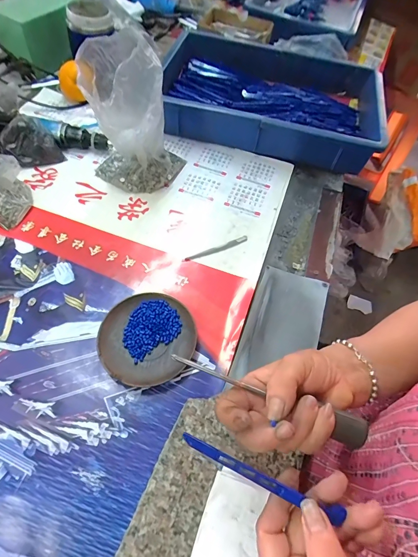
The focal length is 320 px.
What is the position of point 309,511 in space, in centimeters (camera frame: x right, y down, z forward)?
(6.7, 15.6, 21.2)

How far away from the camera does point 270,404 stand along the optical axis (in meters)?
0.238

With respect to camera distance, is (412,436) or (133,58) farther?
(133,58)

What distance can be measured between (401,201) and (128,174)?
1191 millimetres

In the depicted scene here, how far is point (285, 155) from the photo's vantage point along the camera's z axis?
58.7 centimetres

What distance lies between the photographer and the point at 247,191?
0.553 metres

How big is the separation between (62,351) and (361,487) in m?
0.349

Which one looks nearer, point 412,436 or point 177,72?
point 412,436

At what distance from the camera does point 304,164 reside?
594mm

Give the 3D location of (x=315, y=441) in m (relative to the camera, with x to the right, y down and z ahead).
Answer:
(0.082, 0.125, 0.242)

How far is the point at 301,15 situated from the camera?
2.737 feet

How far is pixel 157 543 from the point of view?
276 mm

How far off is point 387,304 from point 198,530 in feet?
4.110

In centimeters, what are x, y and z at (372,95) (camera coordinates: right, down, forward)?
(34.9, -39.0, 67.6)

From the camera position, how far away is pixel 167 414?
353 millimetres

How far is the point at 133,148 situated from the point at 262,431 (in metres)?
0.426

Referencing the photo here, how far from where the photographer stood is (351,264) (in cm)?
129.6

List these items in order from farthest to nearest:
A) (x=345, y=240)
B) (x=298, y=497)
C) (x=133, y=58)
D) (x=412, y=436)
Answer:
(x=345, y=240) → (x=133, y=58) → (x=412, y=436) → (x=298, y=497)

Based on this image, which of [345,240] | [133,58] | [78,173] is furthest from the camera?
[345,240]

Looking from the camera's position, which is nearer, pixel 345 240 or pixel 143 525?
pixel 143 525

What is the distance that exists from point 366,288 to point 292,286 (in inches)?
38.17

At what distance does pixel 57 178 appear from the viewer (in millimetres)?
530

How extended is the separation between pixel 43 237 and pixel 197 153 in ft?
1.020
